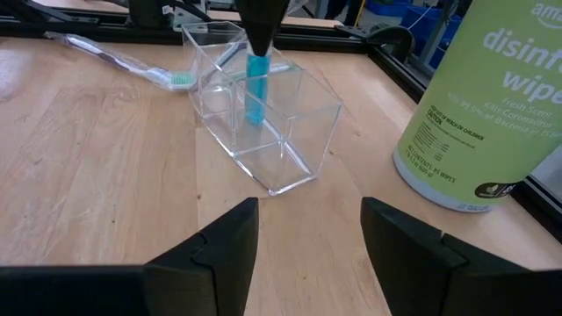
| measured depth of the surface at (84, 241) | 7.3 in |
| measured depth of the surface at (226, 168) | 10.0 in |
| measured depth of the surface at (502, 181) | 8.7 in |
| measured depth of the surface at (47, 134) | 9.9 in |
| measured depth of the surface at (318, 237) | 8.4 in |
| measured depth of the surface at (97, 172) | 9.0 in |
